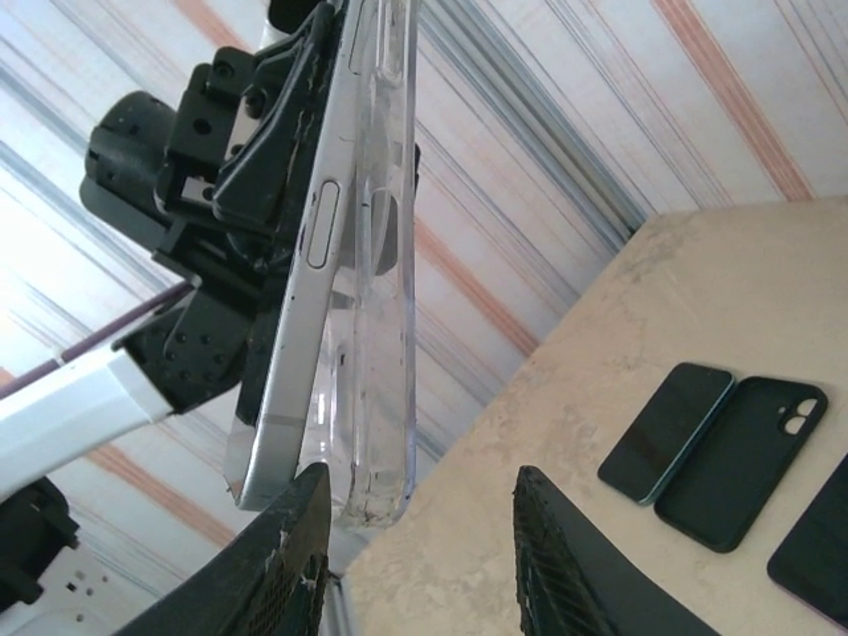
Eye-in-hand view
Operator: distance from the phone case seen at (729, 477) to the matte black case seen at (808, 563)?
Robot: 8.6 cm
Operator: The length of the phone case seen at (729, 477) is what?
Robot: 15.1 cm
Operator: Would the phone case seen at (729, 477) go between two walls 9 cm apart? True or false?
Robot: True
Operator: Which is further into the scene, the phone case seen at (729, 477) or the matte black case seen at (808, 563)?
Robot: The phone case
